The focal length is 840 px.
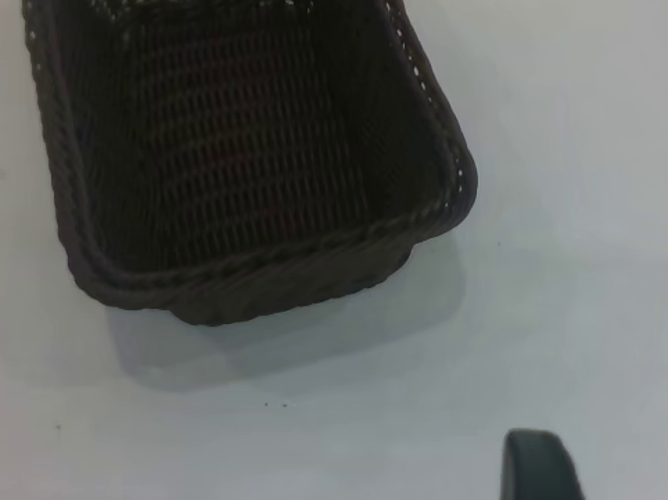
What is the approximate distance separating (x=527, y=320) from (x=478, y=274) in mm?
39

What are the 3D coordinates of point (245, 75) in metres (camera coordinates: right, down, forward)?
(-0.057, -0.114, 0.558)

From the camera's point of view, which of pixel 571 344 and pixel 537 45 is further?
pixel 537 45

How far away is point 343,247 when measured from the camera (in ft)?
1.234

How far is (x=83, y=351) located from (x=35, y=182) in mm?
121

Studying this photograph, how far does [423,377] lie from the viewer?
1.482ft

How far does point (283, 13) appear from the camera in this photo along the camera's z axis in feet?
1.938

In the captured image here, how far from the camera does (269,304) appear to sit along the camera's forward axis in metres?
0.448

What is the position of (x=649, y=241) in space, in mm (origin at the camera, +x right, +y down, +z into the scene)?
(188, -5, 503)

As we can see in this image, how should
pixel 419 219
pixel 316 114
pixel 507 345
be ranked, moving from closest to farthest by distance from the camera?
pixel 419 219, pixel 507 345, pixel 316 114

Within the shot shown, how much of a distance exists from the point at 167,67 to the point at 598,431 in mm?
349

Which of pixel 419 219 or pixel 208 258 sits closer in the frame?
pixel 419 219

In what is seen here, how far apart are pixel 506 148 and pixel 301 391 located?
0.211 m

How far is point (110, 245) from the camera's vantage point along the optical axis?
39.0 centimetres

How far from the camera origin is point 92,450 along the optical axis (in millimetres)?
427

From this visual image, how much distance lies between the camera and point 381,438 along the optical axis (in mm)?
433

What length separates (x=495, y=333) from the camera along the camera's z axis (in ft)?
1.533

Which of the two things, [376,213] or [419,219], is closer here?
[419,219]

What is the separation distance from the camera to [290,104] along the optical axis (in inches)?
21.53

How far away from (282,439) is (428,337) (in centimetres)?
9.9

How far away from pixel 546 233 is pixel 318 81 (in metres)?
0.179

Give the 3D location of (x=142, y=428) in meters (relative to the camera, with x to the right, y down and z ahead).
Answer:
(-0.098, 0.092, 0.433)

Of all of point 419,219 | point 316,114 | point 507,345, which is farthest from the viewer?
point 316,114
